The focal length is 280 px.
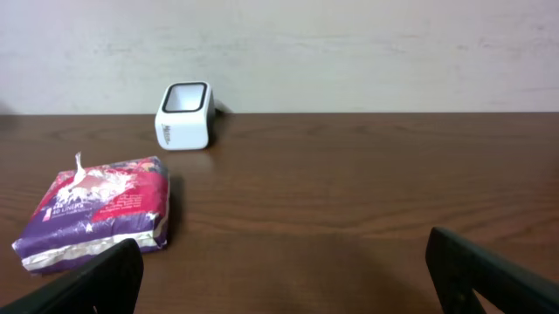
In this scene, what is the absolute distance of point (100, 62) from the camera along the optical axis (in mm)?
598

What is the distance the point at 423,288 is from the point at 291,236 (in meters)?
0.136

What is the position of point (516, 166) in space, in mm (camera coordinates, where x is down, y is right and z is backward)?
(15, 352, -412)

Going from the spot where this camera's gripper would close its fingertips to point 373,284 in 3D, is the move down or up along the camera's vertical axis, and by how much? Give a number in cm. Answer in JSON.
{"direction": "down", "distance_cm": 8.5}

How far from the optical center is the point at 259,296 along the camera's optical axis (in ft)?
0.845

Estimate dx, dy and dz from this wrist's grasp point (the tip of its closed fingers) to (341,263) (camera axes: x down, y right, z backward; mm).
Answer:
(74, 65, -189)

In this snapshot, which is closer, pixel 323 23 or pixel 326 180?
pixel 326 180

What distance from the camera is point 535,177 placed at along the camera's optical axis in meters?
0.389

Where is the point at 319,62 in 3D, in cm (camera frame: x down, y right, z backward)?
(-18.2, 8.2, -54.9)

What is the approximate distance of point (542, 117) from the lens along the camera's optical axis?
54.4 cm

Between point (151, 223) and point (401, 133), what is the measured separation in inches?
17.15

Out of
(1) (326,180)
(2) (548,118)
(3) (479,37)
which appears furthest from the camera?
(2) (548,118)

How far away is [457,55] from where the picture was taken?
51.4 cm

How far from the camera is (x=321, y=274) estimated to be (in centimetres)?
27.4

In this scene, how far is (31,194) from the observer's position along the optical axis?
1.320 feet

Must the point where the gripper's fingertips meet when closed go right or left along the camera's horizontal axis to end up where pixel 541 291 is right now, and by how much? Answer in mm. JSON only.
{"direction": "right", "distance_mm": 54}

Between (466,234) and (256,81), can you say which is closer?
(466,234)

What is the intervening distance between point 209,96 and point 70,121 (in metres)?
0.369

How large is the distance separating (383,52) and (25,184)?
635 millimetres

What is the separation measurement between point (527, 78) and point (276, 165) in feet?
1.642

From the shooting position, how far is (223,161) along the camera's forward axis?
458 millimetres

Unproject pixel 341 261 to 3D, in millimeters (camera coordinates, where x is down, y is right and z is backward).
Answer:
(107, 65, -286)

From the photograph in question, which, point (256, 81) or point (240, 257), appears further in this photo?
point (256, 81)

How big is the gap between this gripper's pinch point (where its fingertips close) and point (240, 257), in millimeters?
217

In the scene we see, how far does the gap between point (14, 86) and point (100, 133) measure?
29.0cm

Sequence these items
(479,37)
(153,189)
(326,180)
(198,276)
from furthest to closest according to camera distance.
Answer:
1. (479,37)
2. (326,180)
3. (153,189)
4. (198,276)

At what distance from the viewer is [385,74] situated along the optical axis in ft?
1.794
